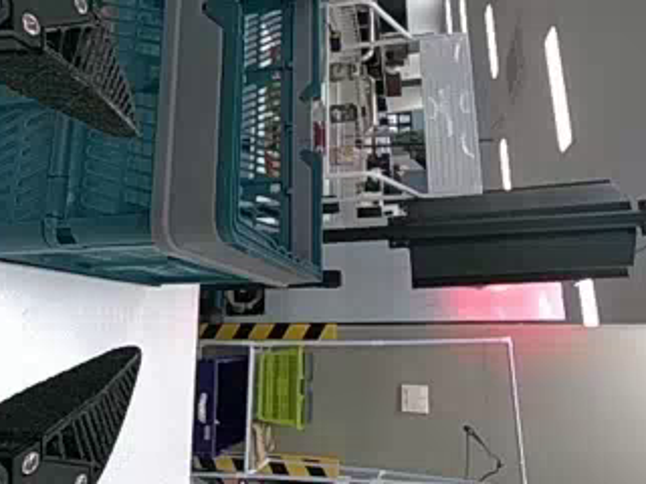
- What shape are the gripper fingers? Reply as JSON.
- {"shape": "tapered wedge"}
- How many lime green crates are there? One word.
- One
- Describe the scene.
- The view is turned sideways and shows an indoor workspace, with two black ribbed gripper fingers at the left edge beside a teal and grey plastic crate on a white surface. Behind it are a white frame, more bins, yellow and black striped markings and a grey wall. Bright strip lights run along the ceiling, and there is a reddish glow on the right.
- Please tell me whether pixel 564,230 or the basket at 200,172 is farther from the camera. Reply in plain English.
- The more distant is pixel 564,230.
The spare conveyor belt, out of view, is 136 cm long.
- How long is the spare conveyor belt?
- 136 cm long
